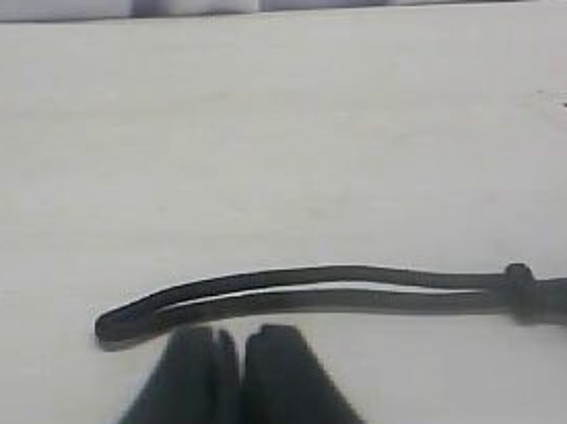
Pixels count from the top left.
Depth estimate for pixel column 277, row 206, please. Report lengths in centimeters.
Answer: 48.7
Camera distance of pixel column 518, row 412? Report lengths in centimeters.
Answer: 37.6
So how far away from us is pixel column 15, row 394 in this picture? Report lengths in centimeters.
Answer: 38.3
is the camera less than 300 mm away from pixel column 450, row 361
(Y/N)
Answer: N
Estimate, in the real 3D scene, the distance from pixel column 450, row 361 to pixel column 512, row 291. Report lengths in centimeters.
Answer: 5.3
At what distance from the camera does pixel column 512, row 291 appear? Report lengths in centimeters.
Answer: 43.3
